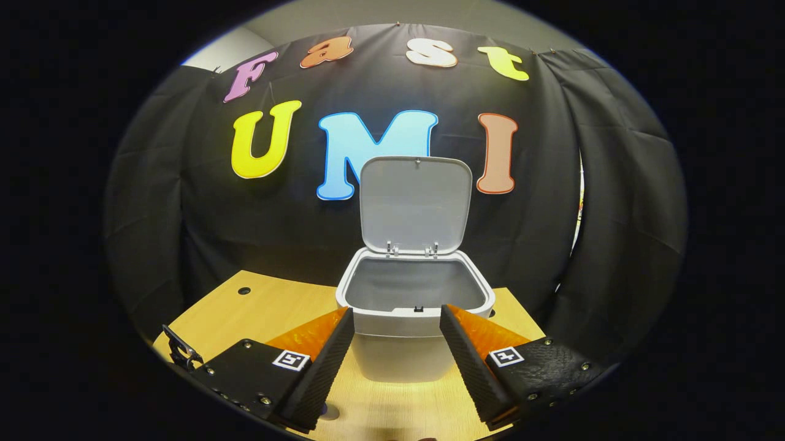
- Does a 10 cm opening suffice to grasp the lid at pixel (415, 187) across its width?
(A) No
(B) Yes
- A
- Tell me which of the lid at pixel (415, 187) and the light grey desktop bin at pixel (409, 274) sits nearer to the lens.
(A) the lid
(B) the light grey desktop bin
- A
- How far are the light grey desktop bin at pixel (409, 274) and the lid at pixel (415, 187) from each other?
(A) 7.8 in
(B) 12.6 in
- A
